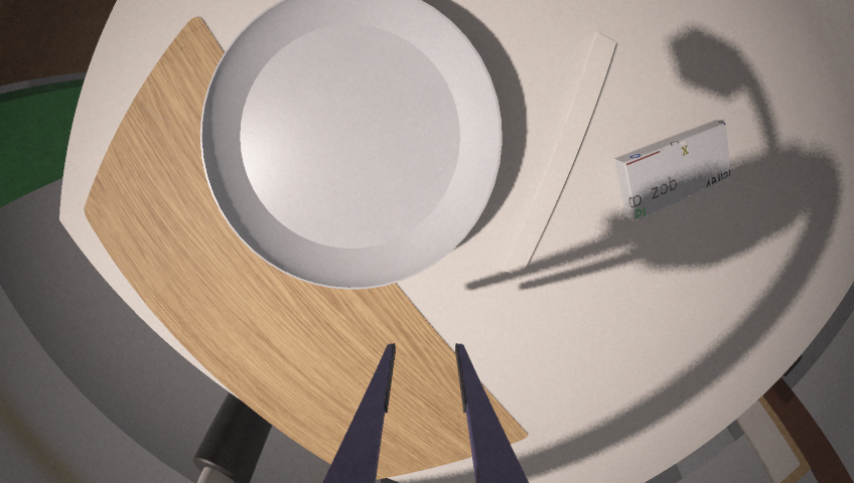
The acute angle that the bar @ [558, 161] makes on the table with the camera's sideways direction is 72 degrees.
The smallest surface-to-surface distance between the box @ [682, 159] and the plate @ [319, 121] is 6.7 centimetres.
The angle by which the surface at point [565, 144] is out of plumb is 90 degrees.
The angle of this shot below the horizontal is 65 degrees.
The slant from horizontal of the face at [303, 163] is 0 degrees.
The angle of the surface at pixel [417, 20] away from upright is 50 degrees.
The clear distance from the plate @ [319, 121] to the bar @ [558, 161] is 3.0 centimetres.
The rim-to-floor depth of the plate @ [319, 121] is 1.4 centimetres.
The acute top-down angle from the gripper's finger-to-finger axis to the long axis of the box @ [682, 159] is 24 degrees.
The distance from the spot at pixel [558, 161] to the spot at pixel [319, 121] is 11.7 centimetres.
